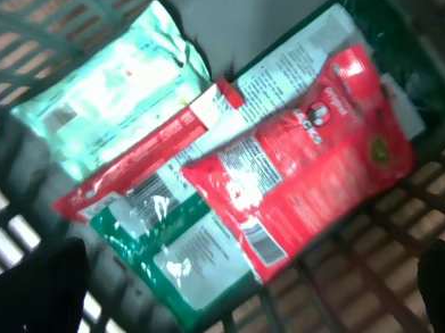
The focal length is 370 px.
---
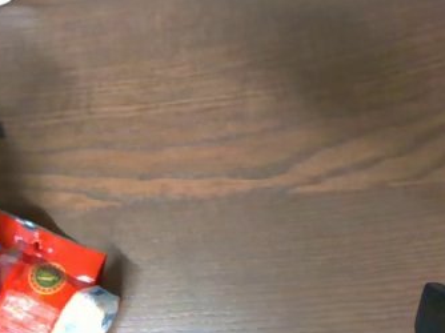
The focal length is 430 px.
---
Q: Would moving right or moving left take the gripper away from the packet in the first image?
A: left
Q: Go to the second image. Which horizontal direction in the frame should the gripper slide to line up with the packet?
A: left
